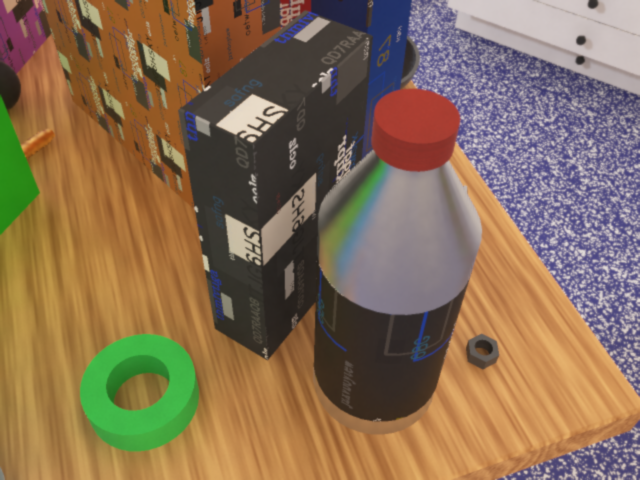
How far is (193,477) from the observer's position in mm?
340

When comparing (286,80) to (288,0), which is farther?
(288,0)

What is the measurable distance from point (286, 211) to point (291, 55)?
69 millimetres

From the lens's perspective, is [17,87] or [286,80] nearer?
[286,80]

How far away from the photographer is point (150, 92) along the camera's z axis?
0.409 meters

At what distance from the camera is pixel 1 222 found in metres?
0.437

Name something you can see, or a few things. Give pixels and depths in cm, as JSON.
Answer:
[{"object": "nut", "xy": [483, 344], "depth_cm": 38.9}, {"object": "box", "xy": [273, 171], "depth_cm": 28.7}]

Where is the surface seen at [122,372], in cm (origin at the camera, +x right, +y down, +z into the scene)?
(-10.5, 7.1, 36.6)

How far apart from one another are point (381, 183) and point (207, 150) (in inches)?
3.05

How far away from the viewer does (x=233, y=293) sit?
0.353 m

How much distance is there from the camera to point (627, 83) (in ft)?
6.706

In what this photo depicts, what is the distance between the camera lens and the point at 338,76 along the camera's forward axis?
30.1cm

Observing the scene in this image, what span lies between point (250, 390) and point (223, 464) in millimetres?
43

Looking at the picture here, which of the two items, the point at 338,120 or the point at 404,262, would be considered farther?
the point at 338,120

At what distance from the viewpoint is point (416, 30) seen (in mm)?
2261

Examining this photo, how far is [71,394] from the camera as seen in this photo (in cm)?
36.8

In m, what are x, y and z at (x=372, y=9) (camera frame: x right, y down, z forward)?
(0.029, -0.126, 0.375)

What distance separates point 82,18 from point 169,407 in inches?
9.74
